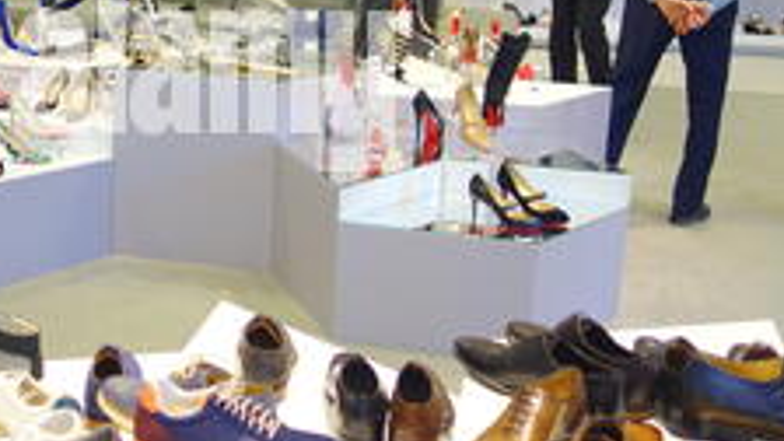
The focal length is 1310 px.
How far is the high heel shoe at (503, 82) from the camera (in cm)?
453.1
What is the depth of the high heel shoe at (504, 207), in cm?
369.1
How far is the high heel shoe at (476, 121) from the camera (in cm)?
437.9
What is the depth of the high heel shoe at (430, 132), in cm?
404.7
